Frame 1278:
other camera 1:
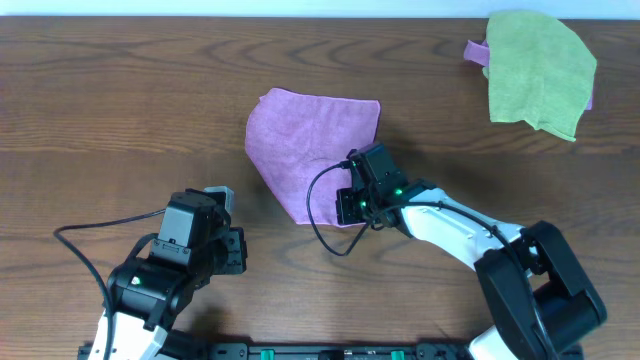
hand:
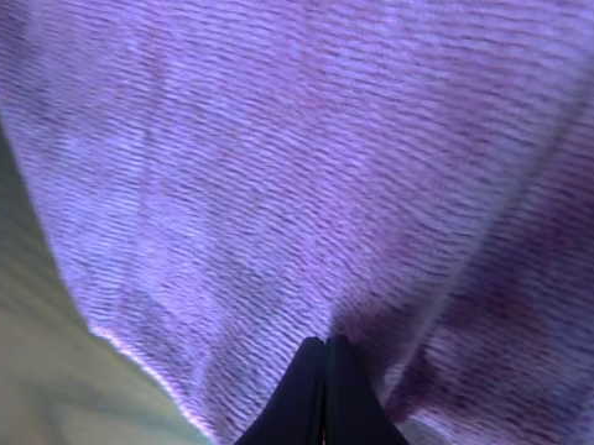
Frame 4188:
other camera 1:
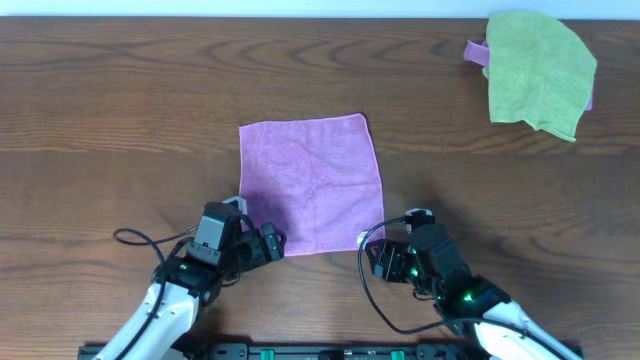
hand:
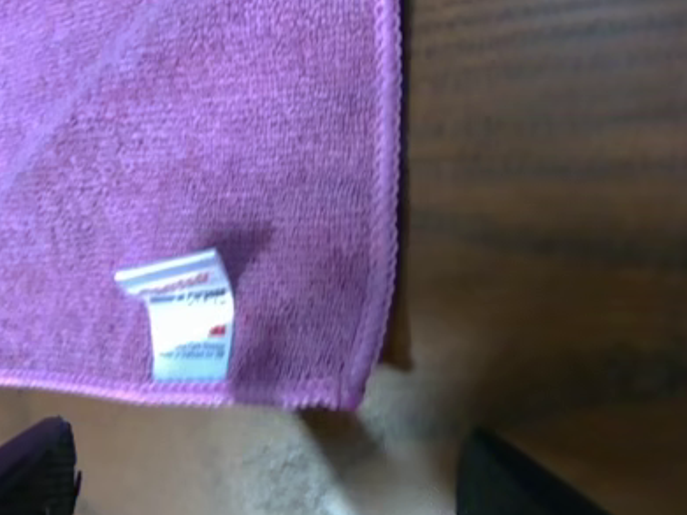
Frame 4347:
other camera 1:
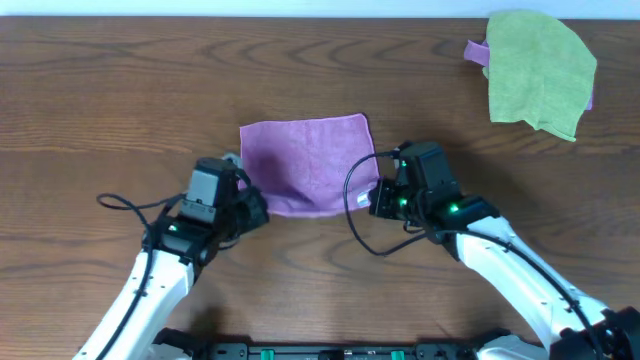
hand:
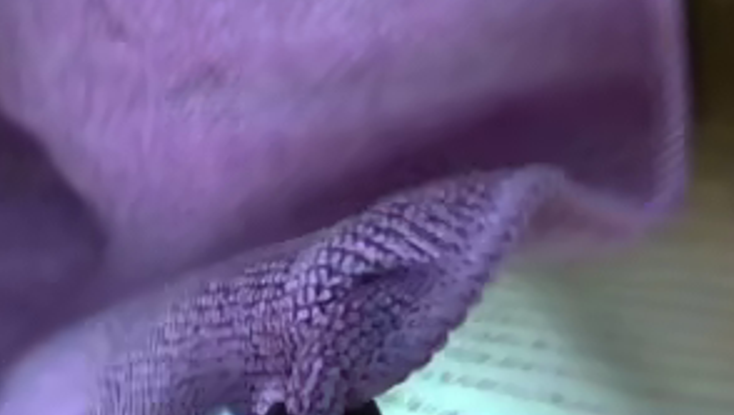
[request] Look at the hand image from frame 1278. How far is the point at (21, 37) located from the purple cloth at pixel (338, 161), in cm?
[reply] 12.7
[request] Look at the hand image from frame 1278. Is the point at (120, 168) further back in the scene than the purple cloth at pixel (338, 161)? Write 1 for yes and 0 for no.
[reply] 1
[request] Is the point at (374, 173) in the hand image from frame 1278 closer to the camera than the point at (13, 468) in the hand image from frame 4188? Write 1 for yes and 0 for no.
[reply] 0
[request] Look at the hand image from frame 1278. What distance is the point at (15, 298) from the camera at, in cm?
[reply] 18.1
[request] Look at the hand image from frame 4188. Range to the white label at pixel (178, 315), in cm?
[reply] 12.6
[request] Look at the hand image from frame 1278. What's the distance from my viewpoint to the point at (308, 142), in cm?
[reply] 9.8
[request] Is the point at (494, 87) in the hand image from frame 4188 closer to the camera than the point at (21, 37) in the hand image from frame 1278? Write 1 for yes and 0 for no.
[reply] 1
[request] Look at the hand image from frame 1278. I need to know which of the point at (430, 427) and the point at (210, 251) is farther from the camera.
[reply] point at (210, 251)
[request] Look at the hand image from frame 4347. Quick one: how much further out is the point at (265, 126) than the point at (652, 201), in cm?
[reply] 2.8
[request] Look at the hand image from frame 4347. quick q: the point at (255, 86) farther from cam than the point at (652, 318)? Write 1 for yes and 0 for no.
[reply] 1
